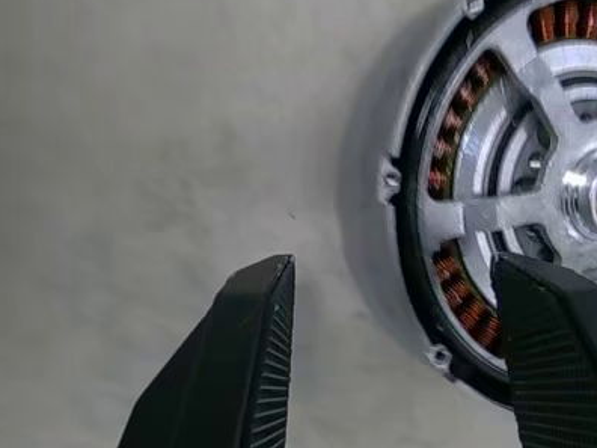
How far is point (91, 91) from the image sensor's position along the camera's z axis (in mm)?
108

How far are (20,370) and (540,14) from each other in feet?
0.39

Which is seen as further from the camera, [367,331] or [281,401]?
[367,331]

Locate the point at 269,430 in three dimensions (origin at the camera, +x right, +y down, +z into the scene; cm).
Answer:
(-0.3, 2.4, 7.1)

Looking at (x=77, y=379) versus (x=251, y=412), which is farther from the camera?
(x=77, y=379)

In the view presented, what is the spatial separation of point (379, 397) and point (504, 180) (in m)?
0.06

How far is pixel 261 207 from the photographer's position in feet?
0.40

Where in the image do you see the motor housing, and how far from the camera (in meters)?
(576, 192), 0.114 meters

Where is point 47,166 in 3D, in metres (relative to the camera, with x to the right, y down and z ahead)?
(-0.044, -0.010, 0.108)

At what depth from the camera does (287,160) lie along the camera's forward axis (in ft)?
0.40

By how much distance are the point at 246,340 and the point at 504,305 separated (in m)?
0.04

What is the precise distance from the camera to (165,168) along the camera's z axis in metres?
0.12

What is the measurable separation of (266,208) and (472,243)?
0.137 feet

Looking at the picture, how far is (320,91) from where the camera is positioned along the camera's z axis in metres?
0.12

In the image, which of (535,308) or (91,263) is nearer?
(535,308)

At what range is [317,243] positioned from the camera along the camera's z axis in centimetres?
12.7

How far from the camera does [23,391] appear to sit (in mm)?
112

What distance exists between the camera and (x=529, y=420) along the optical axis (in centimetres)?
8.2
